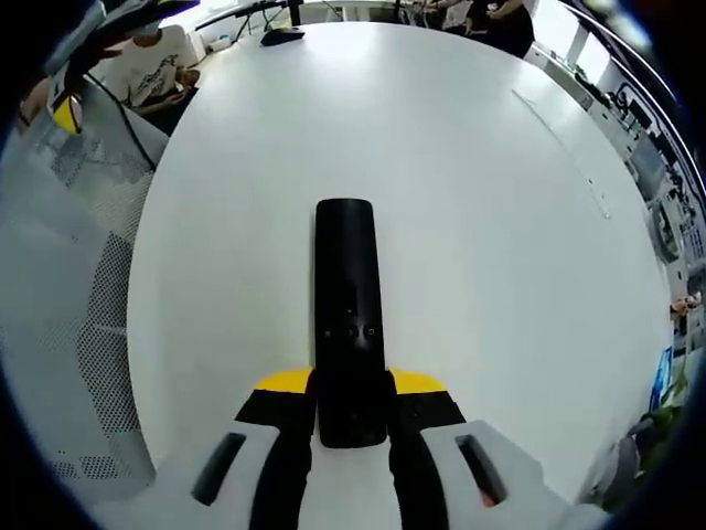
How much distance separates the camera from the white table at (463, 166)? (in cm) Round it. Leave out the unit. 18
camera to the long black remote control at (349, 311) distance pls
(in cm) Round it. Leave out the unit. 12
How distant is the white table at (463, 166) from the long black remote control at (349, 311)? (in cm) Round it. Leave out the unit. 17
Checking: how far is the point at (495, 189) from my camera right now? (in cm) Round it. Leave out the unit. 17
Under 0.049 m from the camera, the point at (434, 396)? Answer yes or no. no
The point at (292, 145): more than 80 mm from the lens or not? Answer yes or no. yes
